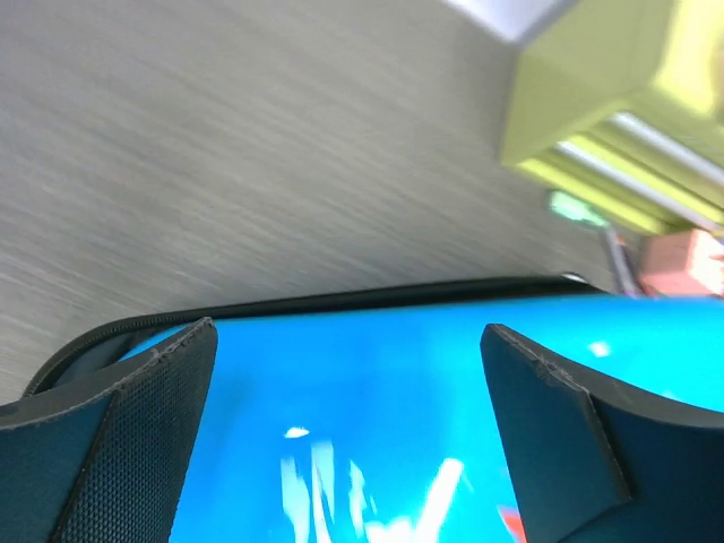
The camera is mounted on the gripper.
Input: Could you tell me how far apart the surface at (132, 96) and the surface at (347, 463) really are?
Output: 33.0 centimeters.
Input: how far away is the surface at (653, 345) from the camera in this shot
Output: 23.7 centimeters.
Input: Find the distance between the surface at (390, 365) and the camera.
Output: 20.1 centimeters.
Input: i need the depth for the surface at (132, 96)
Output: 35.2 centimeters.
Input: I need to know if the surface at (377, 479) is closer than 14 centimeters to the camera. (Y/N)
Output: N.
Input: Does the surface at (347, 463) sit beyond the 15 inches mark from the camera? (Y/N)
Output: N.
